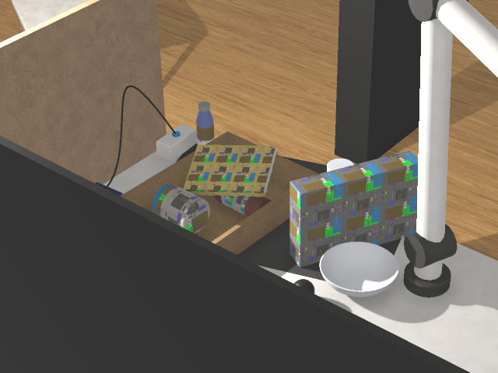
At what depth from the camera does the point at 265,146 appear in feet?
8.644

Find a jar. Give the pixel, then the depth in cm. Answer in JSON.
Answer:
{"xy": [181, 207], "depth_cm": 253.4}

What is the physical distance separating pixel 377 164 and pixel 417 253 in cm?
23.6

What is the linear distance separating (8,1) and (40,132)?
9.982 ft

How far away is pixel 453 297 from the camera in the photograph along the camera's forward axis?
7.811 feet

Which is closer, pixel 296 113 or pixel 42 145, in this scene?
pixel 42 145

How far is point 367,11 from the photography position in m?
3.867

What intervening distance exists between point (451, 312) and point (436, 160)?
0.353m

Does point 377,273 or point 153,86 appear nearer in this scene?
point 377,273

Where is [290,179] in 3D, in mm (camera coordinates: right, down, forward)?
(104, -18, 2712)

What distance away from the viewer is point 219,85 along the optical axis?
4786mm

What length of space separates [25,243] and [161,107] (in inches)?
32.24

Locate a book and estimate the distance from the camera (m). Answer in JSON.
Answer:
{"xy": [231, 170], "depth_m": 2.613}

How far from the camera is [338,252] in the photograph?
8.072ft

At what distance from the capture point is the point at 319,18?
5.312 meters

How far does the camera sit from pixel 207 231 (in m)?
2.587

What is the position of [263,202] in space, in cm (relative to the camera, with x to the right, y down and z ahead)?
(3.4, 3.8, 257.8)

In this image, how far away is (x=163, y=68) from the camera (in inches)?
193.84

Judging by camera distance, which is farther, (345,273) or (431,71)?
(345,273)
